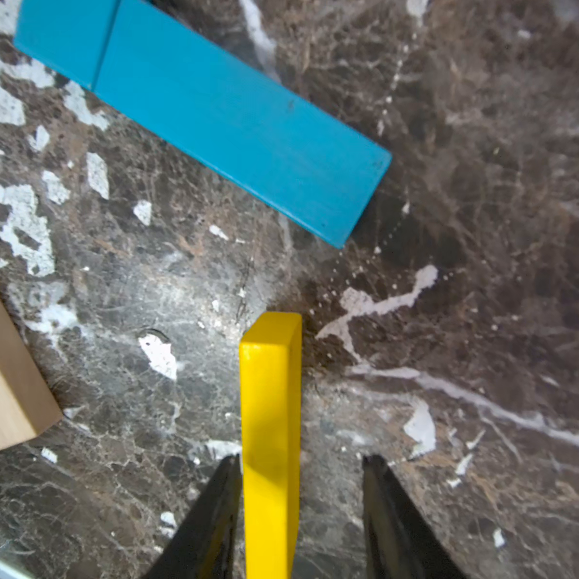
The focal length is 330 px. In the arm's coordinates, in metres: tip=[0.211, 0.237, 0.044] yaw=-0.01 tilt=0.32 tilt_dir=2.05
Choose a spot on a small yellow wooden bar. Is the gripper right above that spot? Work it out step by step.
Small yellow wooden bar: at (270, 400)
Spot straight below the gripper: (315, 409)
Offset right in the image ≈ -0.009 m
Offset up in the image ≈ 0.019 m
Image right, in the arm's axes = (cos(yaw), sin(yaw)) = (cos(-0.01), sin(-0.01)) = (1.000, -0.010)
Image up, in the arm's axes = (-sin(yaw), cos(yaw)) = (0.010, 1.000)
Move = offset right × image right + offset up × image up = -0.009 × (1.000, -0.010) + 0.019 × (0.010, 1.000) = (-0.009, 0.019) m
New position = tip + move = (0.211, 0.237) + (-0.009, 0.019) = (0.202, 0.256) m
Length of the move = √((-0.009)² + 0.019²) = 0.021 m
Lined up (within 0.02 m)? 0.021 ≥ 0.02, so no
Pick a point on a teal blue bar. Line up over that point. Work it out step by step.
Teal blue bar: at (240, 130)
Spot straight below the gripper: (315, 409)
Offset right in the image ≈ -0.021 m
Offset up in the image ≈ 0.093 m
Image right, in the arm's axes = (cos(yaw), sin(yaw)) = (cos(-0.01), sin(-0.01)) = (1.000, -0.010)
Image up, in the arm's axes = (-sin(yaw), cos(yaw)) = (0.010, 1.000)
Move = offset right × image right + offset up × image up = -0.021 × (1.000, -0.010) + 0.093 × (0.010, 1.000) = (-0.020, 0.093) m
New position = tip + move = (0.211, 0.237) + (-0.020, 0.093) = (0.191, 0.330) m
Length of the move = √((-0.020)² + 0.093²) = 0.095 m
Lined up to begin with (within 0.02 m)? 0.095 ≥ 0.02, so no
